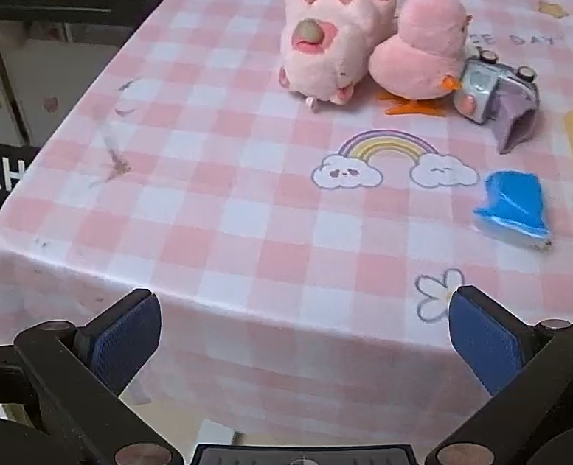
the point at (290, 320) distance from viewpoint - 27.8 centimetres.
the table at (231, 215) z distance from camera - 32.0 centimetres.
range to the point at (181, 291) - 28.7 centimetres.
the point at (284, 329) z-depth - 27.9 centimetres.
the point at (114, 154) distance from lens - 35.1 centimetres.
